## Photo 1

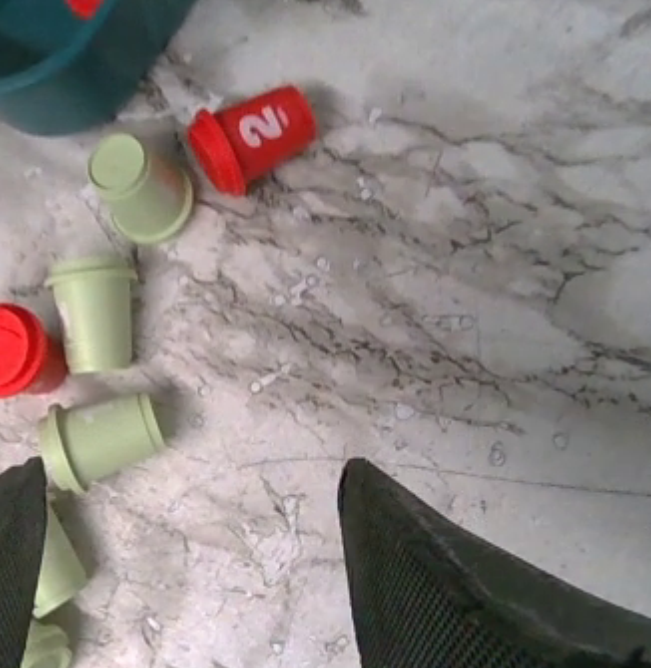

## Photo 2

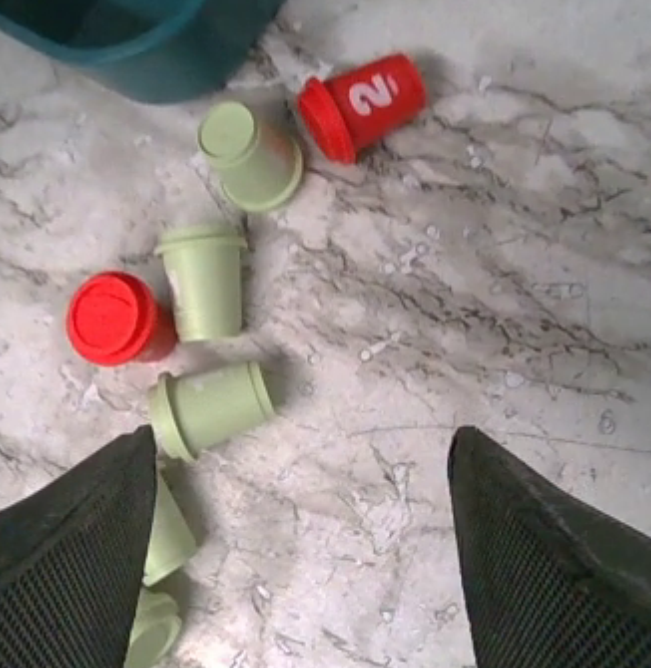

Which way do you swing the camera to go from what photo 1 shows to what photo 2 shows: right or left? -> left
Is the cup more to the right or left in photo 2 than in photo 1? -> right
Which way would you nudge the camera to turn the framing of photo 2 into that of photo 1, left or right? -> right
